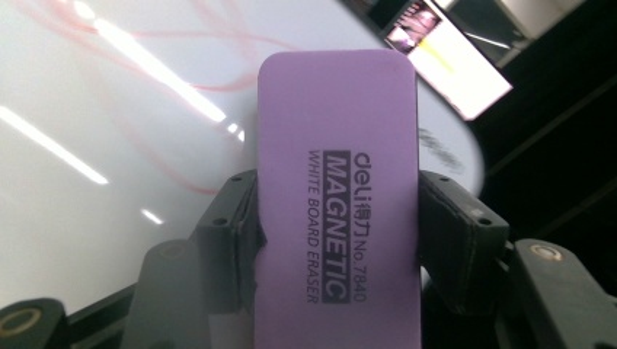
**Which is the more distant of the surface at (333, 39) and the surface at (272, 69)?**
surface at (333, 39)

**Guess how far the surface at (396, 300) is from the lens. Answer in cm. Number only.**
8.8

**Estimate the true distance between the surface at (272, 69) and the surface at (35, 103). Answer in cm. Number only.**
8.3

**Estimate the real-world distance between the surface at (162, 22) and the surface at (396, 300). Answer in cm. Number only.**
12.5

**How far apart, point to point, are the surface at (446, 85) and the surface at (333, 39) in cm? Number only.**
158.5

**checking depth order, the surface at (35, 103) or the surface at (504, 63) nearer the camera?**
surface at (35, 103)

